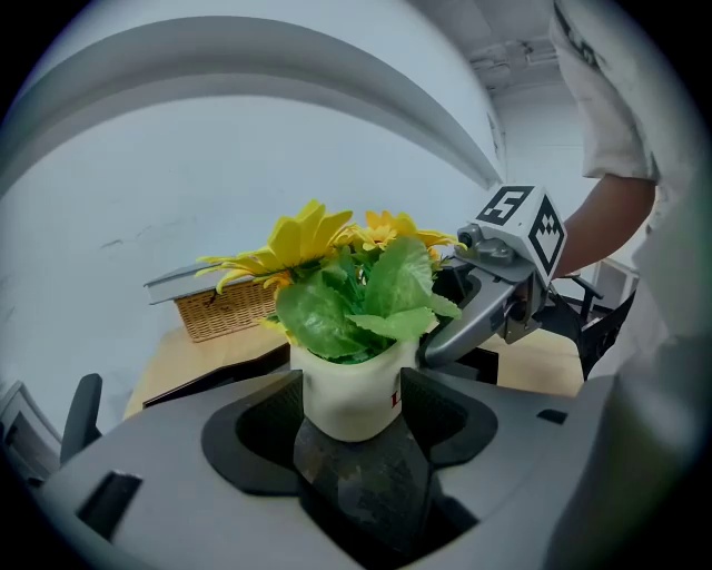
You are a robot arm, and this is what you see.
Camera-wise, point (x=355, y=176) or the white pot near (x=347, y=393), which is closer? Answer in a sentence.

That's the white pot near (x=347, y=393).

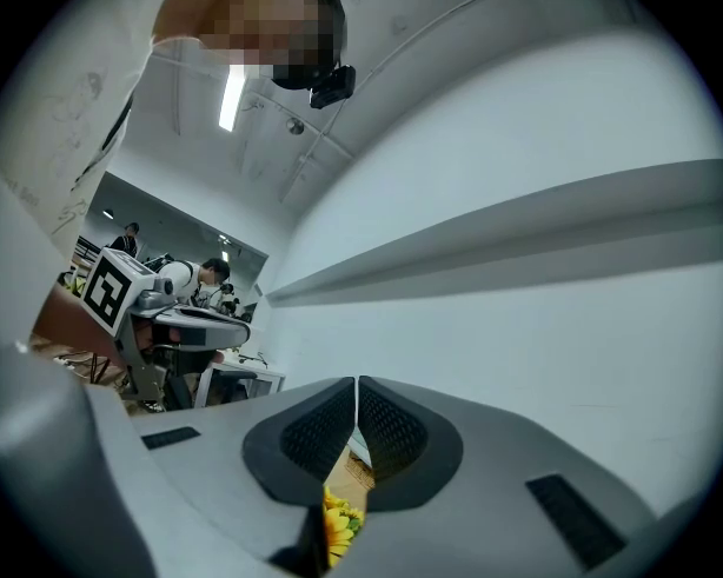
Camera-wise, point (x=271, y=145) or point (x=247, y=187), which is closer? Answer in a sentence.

That's point (x=271, y=145).

